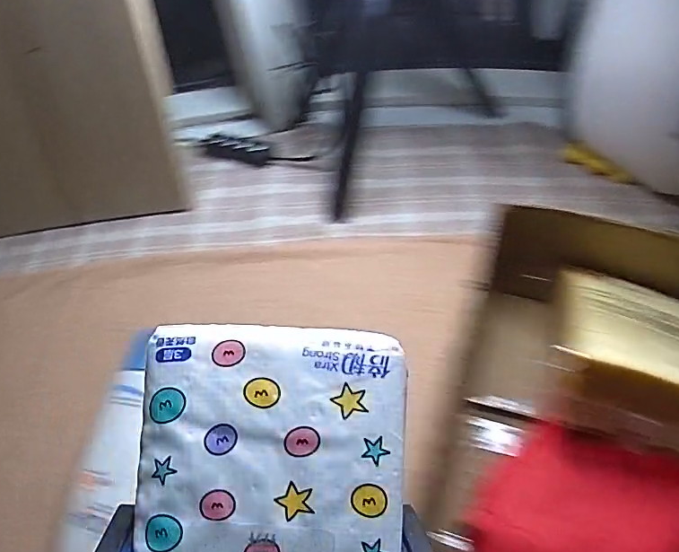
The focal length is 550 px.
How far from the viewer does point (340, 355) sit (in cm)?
10.4

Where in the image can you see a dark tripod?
[353,49]

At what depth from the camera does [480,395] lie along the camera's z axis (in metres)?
0.256

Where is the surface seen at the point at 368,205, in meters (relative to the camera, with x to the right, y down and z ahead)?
(0.020, -0.049, 0.384)

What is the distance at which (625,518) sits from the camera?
16.7cm

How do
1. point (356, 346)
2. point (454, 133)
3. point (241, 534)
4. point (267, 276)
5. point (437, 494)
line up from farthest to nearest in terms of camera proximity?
1. point (454, 133)
2. point (267, 276)
3. point (437, 494)
4. point (356, 346)
5. point (241, 534)

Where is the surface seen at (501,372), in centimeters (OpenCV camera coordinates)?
(8.1, 4.5, 26.3)

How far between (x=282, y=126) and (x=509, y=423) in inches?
12.33

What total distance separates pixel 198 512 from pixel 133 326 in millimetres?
242

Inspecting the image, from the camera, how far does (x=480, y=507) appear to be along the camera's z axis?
0.176 m

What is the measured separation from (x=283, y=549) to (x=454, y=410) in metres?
0.175

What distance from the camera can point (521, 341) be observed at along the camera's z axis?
0.274 meters

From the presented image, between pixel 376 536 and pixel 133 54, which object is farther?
pixel 133 54

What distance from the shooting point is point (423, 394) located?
267 millimetres

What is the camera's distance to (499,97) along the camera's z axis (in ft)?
1.585

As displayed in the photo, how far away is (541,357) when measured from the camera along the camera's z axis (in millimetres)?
267

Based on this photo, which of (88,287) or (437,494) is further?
(88,287)

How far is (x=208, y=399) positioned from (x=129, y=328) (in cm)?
23.3
